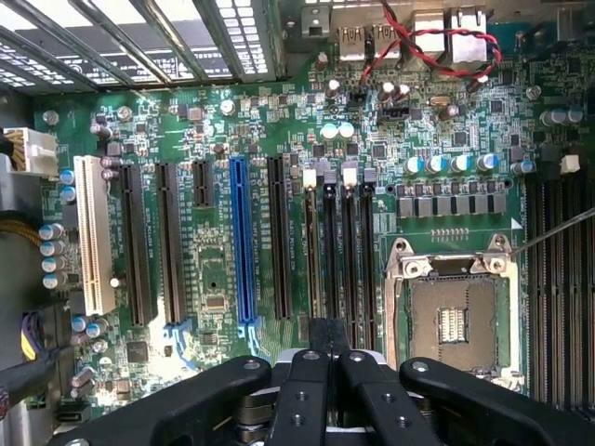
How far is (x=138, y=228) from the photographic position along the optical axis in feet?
0.672

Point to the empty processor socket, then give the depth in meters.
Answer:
(456, 321), 0.209 meters

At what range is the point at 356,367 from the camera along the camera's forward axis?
10.9cm

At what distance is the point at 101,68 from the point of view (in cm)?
17.9

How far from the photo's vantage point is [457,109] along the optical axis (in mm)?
194

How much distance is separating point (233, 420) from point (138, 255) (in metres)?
0.130

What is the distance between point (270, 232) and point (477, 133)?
0.130m

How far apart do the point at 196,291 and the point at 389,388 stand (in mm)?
145

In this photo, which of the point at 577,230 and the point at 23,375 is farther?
the point at 577,230

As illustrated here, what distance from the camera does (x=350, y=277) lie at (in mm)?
207

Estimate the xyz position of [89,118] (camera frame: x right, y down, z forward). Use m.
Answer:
(-0.118, -0.062, 0.207)

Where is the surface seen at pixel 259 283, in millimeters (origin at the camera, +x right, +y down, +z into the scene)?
(-21, 33, 211)

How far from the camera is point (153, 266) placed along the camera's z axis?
211 millimetres

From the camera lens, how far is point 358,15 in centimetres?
17.6

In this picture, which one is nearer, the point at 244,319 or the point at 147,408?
the point at 147,408

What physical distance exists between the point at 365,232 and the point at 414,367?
10.7 cm

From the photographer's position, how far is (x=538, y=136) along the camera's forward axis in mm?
204

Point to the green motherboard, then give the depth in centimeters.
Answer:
[208,269], 21.1 centimeters

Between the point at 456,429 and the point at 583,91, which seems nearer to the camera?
the point at 456,429
